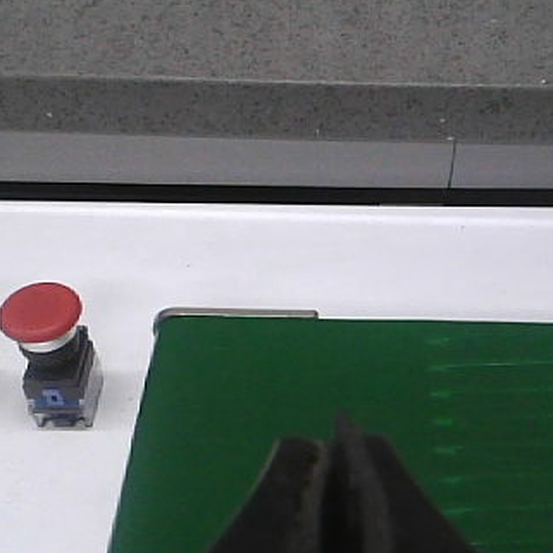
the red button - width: 0.037 m
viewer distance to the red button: 0.405 m
